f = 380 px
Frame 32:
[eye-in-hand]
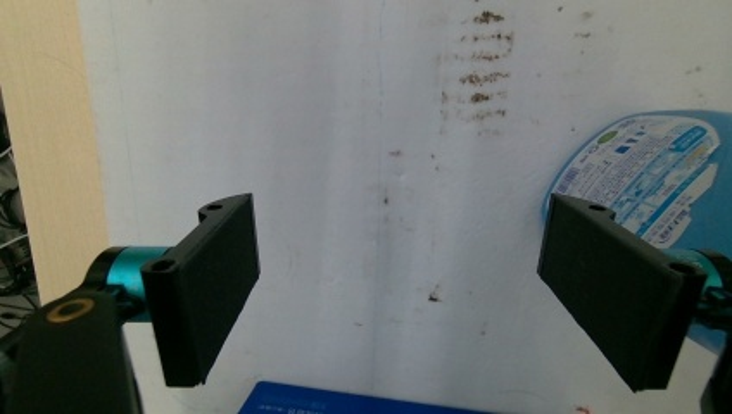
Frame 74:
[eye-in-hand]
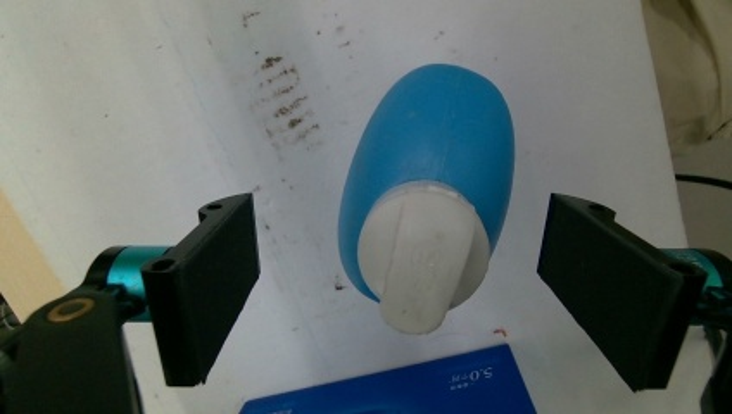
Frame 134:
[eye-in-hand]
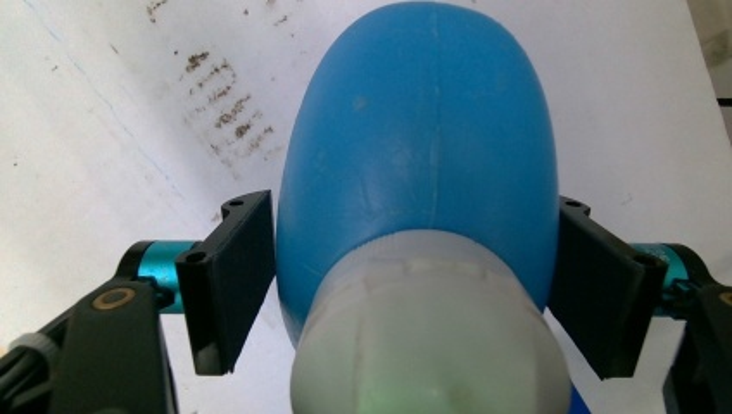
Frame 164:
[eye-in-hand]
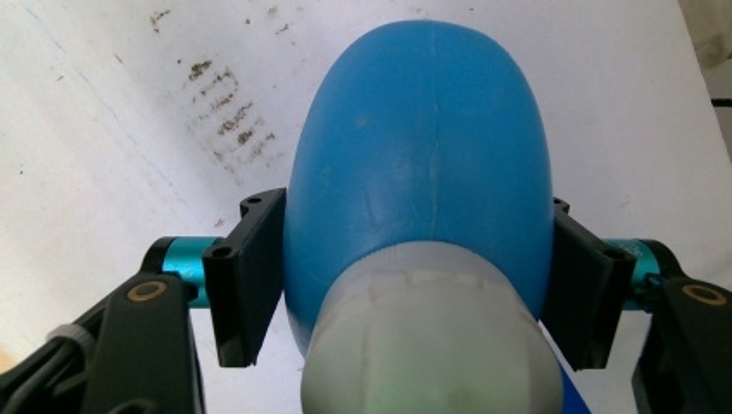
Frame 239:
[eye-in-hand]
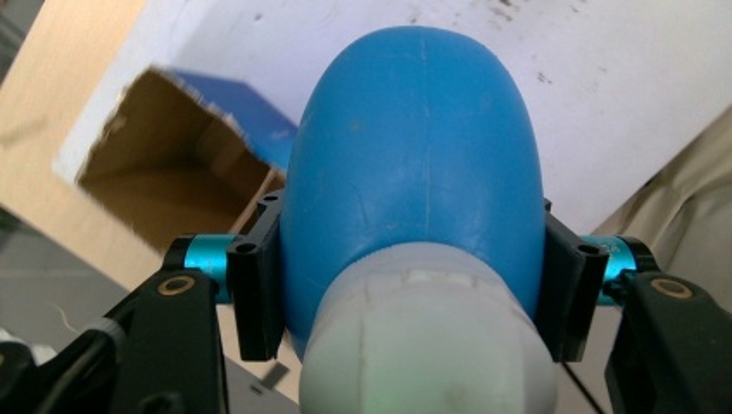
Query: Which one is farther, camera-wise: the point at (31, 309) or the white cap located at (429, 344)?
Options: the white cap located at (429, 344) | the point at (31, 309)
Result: the point at (31, 309)
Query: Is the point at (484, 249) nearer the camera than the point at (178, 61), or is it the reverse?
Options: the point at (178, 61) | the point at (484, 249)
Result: the point at (484, 249)
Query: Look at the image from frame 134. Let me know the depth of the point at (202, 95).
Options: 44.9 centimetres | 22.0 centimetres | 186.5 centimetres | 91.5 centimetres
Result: 22.0 centimetres
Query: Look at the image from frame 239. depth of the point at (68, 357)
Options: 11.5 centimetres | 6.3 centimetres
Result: 6.3 centimetres
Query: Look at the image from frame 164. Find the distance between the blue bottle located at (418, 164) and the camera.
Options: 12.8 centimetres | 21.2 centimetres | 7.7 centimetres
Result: 7.7 centimetres
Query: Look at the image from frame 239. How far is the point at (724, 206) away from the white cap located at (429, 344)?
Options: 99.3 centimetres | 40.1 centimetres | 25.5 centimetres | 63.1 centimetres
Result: 63.1 centimetres
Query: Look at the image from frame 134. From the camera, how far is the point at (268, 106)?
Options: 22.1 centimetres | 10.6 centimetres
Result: 22.1 centimetres
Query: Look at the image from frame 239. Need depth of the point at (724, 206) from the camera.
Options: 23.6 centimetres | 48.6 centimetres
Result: 48.6 centimetres
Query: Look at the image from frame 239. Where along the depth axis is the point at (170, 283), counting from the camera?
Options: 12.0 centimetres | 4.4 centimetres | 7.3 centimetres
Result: 7.3 centimetres
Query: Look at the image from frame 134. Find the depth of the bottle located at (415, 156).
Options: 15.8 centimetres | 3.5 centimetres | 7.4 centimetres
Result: 7.4 centimetres
